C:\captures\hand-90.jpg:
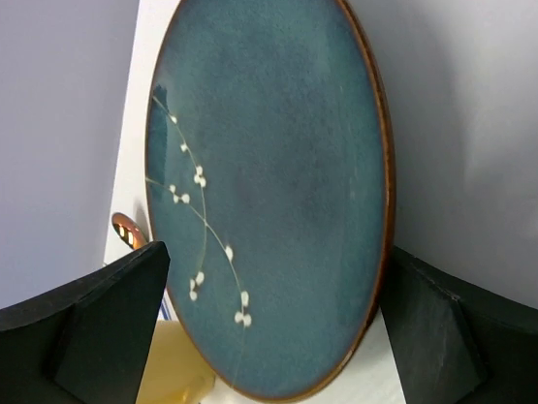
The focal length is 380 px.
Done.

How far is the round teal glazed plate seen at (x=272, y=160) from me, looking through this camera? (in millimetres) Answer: 188 millimetres.
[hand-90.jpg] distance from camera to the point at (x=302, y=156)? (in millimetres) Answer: 169 millimetres.
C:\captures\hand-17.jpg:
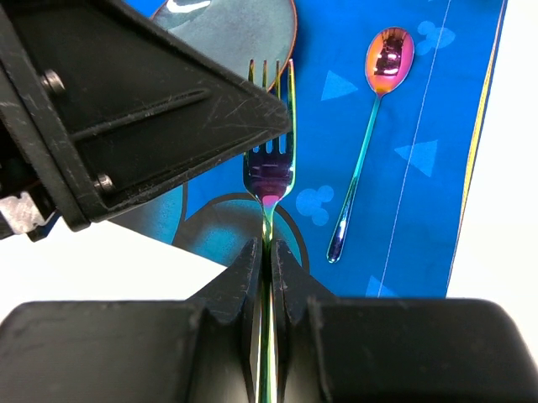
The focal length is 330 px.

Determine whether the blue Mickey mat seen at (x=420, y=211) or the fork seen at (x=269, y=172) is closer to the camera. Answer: The fork.
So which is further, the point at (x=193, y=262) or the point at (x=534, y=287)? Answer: The point at (x=193, y=262).
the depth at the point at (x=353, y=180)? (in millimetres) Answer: 279 millimetres.
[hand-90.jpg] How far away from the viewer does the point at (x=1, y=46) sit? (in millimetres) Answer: 350 millimetres.
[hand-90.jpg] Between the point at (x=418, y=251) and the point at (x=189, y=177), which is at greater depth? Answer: The point at (x=189, y=177).
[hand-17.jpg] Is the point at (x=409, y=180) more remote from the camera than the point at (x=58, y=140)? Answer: Yes.
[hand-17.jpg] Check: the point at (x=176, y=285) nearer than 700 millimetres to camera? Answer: Yes.
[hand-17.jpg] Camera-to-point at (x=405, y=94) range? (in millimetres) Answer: 282 millimetres.
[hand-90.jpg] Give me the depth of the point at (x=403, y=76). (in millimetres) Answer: 138 millimetres.
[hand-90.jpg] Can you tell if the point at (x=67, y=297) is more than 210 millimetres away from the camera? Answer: No.
